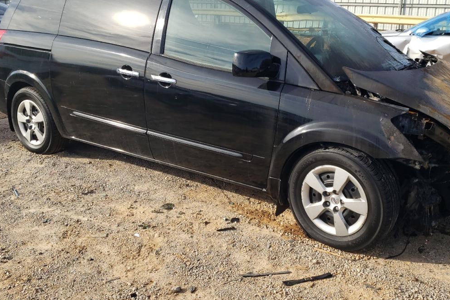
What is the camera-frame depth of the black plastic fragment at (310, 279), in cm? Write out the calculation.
Edges: (282, 284), (333, 275)
Real size across the line of sight ≈ 32.4 cm
Size in the image = √((333 - 282)² + (284 - 275)²) = 52 px
Focal length ≈ 450 px
Distance = focal length × real size / size in the image = 450 × 32.4 / 52 = 280.4 cm
